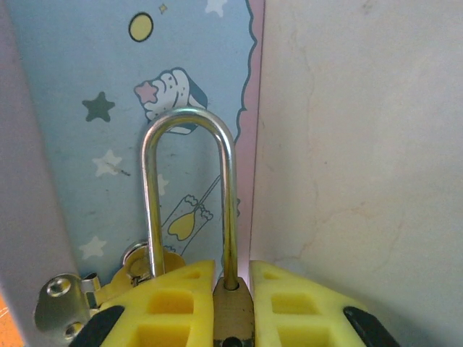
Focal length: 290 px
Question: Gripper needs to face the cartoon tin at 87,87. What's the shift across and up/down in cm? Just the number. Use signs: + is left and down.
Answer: (3.3, -6.1)

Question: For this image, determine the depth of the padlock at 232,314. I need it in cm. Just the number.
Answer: 7.1

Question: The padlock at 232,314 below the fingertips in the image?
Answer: yes

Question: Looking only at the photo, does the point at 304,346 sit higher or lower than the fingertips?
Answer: lower

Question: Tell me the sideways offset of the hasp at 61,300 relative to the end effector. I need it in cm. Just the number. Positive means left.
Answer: 4.6

